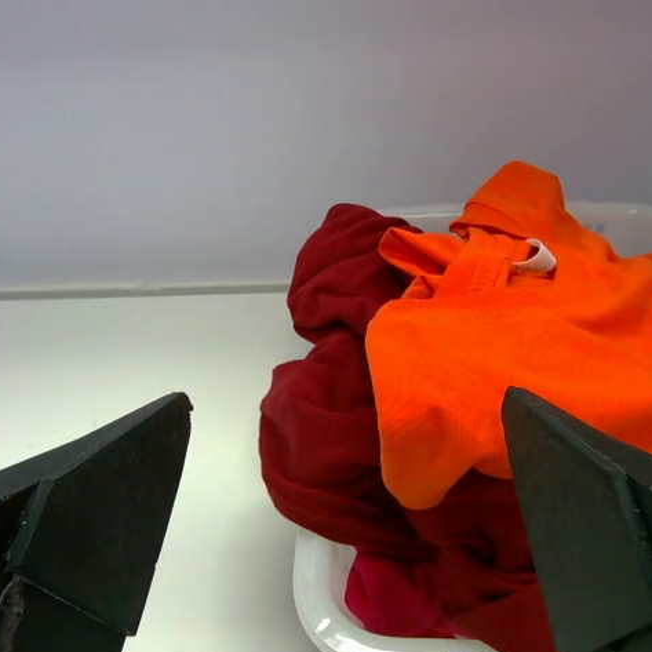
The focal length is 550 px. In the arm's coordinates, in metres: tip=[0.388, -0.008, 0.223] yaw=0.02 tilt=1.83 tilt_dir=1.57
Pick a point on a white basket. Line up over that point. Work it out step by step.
White basket: pixel (320, 600)
Where the gripper would land: (370, 631)
Gap right in the picture ≈ -0.018 m
Gap up in the picture ≈ -0.001 m
Picture right, in the arm's axes = (cos(yaw), sin(yaw)) = (cos(0.02), sin(0.02)) = (1.000, 0.020)
Picture up, in the arm's axes = (-sin(yaw), cos(yaw)) = (-0.020, 1.000)
Move = gap right × picture right + gap up × picture up = -0.018 × (1.000, 0.020) + (-0.001) × (-0.020, 1.000) = (-0.018, -0.001) m
Target = tip + move = (0.388, -0.008) + (-0.018, -0.001) = (0.370, -0.009) m
Distance to move = √((-0.018)² + (-0.001)²) = 0.018 m
Lined up before moving (within 0.02 m)? 0.018 < 0.02, so yes
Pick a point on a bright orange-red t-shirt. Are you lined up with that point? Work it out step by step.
Bright orange-red t-shirt: pixel (568, 345)
Where the gripper would land: (370, 631)
Gap right in the picture ≈ 0.083 m
Gap up in the picture ≈ 0.059 m
Picture right, in the arm's axes = (cos(yaw), sin(yaw)) = (cos(0.02), sin(0.02)) = (1.000, 0.020)
Picture up, in the arm's axes = (-sin(yaw), cos(yaw)) = (-0.020, 1.000)
Move = gap right × picture right + gap up × picture up = 0.083 × (1.000, 0.020) + 0.059 × (-0.020, 1.000) = (0.082, 0.061) m
Target = tip + move = (0.388, -0.008) + (0.082, 0.061) = (0.470, 0.053) m
Distance to move = √(0.082² + 0.061²) = 0.102 m
Lined up (within 0.02 m)? 0.102 ≥ 0.02, so no
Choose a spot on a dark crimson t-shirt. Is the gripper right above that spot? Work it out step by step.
Dark crimson t-shirt: pixel (334, 414)
Where the gripper would land: (370, 631)
Gap right in the picture ≈ -0.011 m
Gap up in the picture ≈ 0.057 m
Picture right, in the arm's axes = (cos(yaw), sin(yaw)) = (cos(0.02), sin(0.02)) = (1.000, 0.020)
Picture up, in the arm's axes = (-sin(yaw), cos(yaw)) = (-0.020, 1.000)
Move = gap right × picture right + gap up × picture up = -0.011 × (1.000, 0.020) + 0.057 × (-0.020, 1.000) = (-0.012, 0.057) m
Target = tip + move = (0.388, -0.008) + (-0.012, 0.057) = (0.376, 0.049) m
Distance to move = √((-0.012)² + 0.057²) = 0.058 m
Lined up (within 0.02 m)? 0.058 ≥ 0.02, so no
